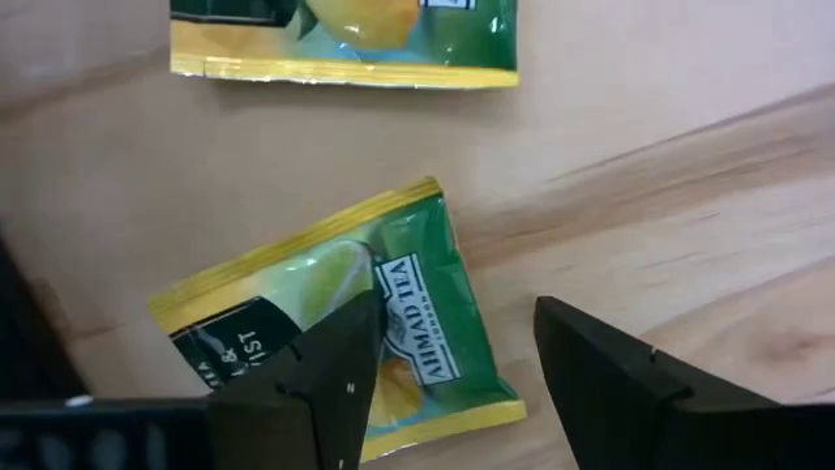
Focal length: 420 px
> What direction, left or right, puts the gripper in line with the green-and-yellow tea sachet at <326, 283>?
Left.
